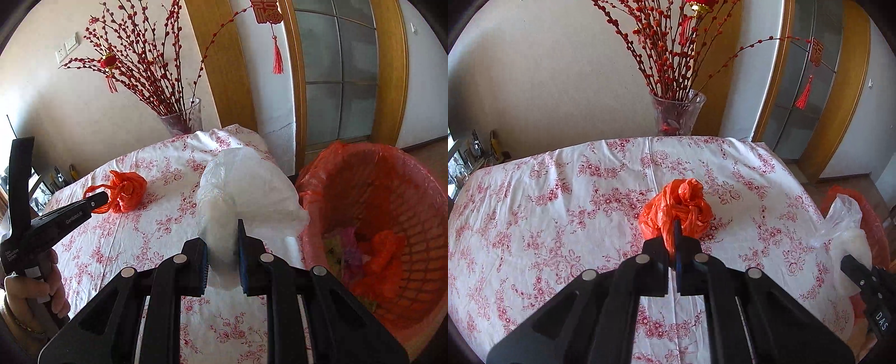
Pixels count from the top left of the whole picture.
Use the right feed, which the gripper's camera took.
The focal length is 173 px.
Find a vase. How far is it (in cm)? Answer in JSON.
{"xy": [675, 115], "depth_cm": 36.6}
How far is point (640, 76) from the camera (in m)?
0.535
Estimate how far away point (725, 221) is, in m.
0.186
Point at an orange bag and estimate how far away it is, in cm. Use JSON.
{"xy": [680, 208], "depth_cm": 13.8}
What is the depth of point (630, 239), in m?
0.162
